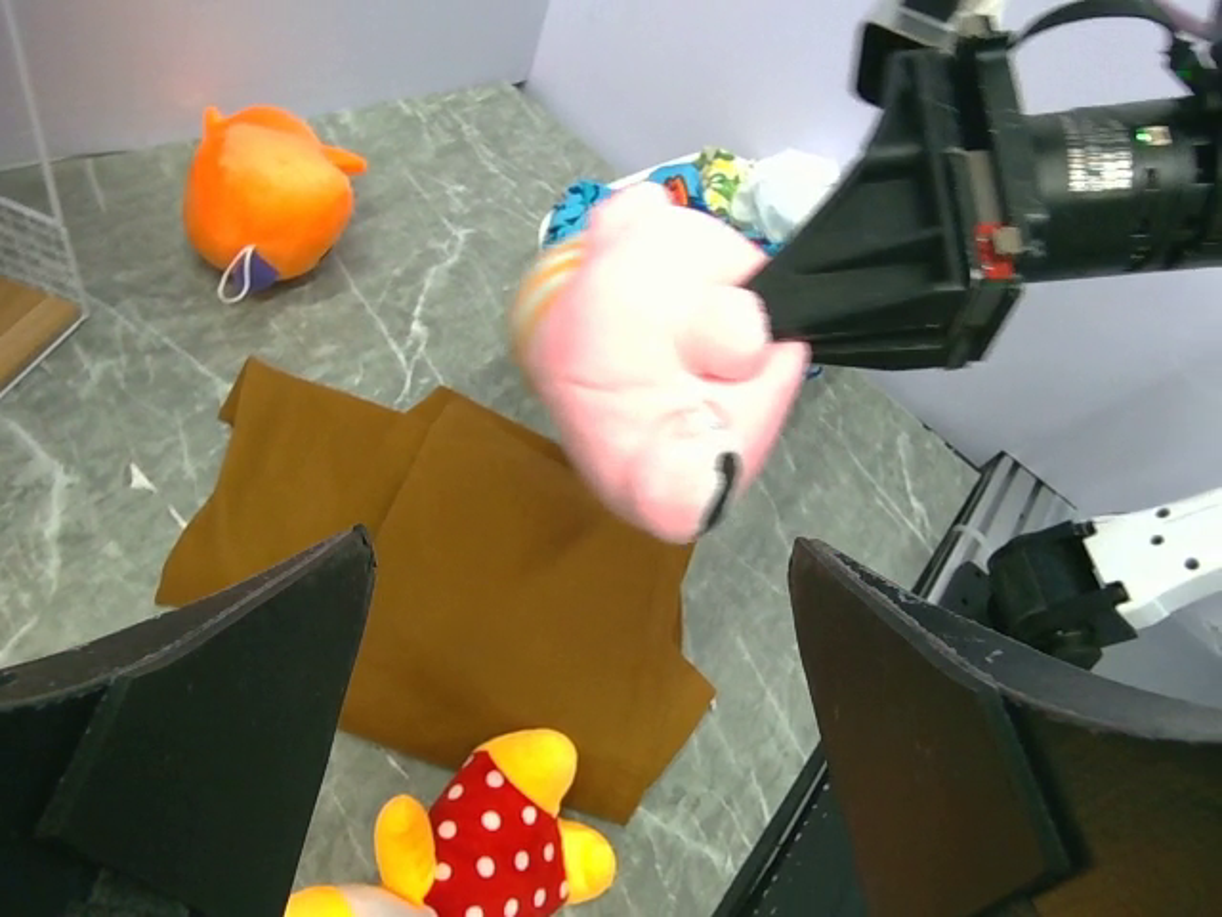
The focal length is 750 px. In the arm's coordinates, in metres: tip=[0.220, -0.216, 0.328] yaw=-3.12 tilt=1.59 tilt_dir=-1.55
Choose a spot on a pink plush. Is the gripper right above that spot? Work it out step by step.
Pink plush: pixel (652, 358)
Going straight down, the gripper lands at: (409, 837)
Error right in the picture ≈ 0.029 m
Error up in the picture ≈ 0.095 m
Picture right, in the arm's axes = (cos(yaw), sin(yaw)) = (cos(-3.12), sin(-3.12)) = (-1.000, -0.022)
Picture up, in the arm's axes = (-sin(yaw), cos(yaw)) = (0.022, -1.000)
Move = error right * picture right + error up * picture up = 0.029 * (-1.000, -0.022) + 0.095 * (0.022, -1.000) = (-0.027, -0.096) m
Target = tip + move = (0.220, -0.216) + (-0.027, -0.096) = (0.193, -0.312) m
Length of the move = sqrt((-0.027)^2 + (-0.096)^2) = 0.100 m
Lined up (within 0.02 m)? 0.100 >= 0.02, so no
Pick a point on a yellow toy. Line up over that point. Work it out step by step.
Yellow toy: pixel (493, 851)
Going straight down, the gripper lands at: (409, 837)
Error right in the picture ≈ 0.040 m
Error up in the picture ≈ 0.001 m
Picture right, in the arm's axes = (cos(yaw), sin(yaw)) = (cos(-3.12), sin(-3.12)) = (-1.000, -0.022)
Picture up, in the arm's axes = (-sin(yaw), cos(yaw)) = (0.022, -1.000)
Move = error right * picture right + error up * picture up = 0.040 * (-1.000, -0.022) + 0.001 * (0.022, -1.000) = (-0.040, -0.002) m
Target = tip + move = (0.220, -0.216) + (-0.040, -0.002) = (0.180, -0.218) m
Length of the move = sqrt((-0.040)^2 + (-0.002)^2) = 0.040 m
Already lined up (within 0.02 m)? 0.040 >= 0.02, so no
